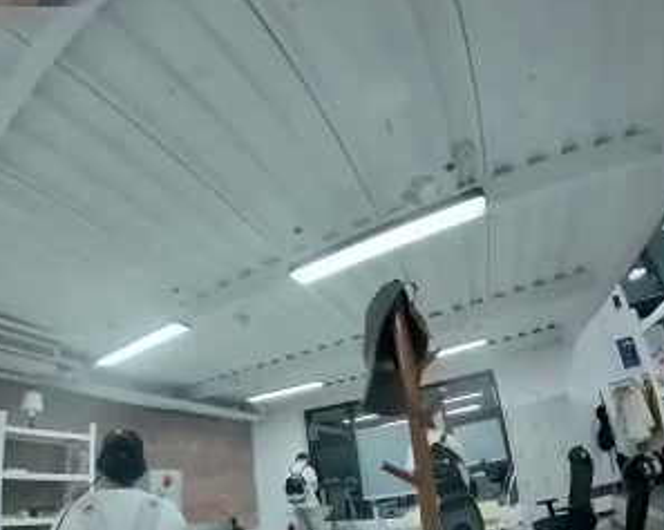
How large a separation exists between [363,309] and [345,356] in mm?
951

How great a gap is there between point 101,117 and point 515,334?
5.480m

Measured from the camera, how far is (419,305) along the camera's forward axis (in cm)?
358.7

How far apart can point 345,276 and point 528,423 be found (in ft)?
11.891

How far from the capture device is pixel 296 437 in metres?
5.107

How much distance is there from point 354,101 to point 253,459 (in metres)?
5.777

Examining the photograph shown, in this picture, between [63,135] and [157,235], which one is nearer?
[63,135]

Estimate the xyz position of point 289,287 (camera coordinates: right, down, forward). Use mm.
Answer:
(-361, 186, 2909)

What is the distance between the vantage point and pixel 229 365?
4.257 m

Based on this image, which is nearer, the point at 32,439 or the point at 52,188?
the point at 52,188

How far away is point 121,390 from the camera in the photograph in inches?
139.11

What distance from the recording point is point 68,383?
9.892 feet

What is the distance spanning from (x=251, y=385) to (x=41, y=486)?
9.866 ft

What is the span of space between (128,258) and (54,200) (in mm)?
689

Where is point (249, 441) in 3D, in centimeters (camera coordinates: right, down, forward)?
(-146.7, 318.0, 540.3)

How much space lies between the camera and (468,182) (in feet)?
7.171

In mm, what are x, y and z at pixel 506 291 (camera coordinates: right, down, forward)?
(1911, 223, 3610)

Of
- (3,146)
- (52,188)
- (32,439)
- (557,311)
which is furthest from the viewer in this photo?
(557,311)

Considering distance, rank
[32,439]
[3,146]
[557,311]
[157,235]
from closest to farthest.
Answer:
[3,146], [157,235], [32,439], [557,311]

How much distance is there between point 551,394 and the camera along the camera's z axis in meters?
4.353

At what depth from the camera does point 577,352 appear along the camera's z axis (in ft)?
14.975

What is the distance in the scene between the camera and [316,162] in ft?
6.228

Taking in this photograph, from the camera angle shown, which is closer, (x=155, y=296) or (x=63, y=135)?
(x=63, y=135)
